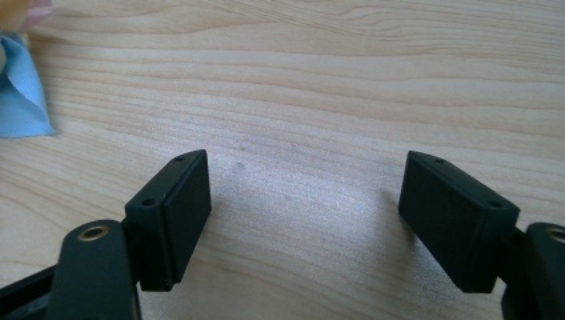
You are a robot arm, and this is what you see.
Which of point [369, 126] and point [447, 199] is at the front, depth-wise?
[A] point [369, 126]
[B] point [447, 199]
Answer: B
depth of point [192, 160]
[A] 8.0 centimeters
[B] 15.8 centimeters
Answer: A
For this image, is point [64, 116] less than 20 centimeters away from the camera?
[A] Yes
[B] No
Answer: A
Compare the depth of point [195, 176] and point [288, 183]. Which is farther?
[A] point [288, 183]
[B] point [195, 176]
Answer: A
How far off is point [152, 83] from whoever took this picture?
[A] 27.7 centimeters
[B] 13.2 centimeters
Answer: B
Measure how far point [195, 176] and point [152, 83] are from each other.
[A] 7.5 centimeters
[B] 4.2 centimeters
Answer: A
